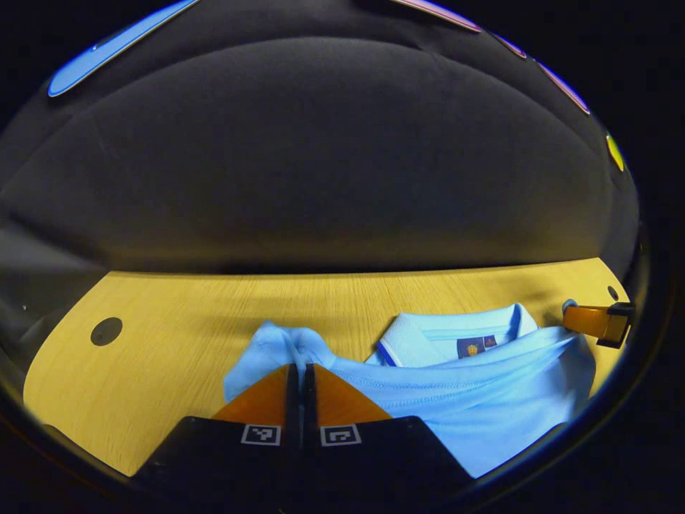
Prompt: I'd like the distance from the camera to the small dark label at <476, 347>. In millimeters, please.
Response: About 174 mm.

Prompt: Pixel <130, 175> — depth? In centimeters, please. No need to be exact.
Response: About 13 cm.

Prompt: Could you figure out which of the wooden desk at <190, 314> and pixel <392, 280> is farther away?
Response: Pixel <392, 280>.

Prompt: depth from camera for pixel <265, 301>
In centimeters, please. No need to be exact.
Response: About 23 cm.

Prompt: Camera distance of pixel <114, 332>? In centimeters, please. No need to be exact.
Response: About 15 cm.

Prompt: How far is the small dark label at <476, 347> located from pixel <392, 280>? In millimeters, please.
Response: About 130 mm.

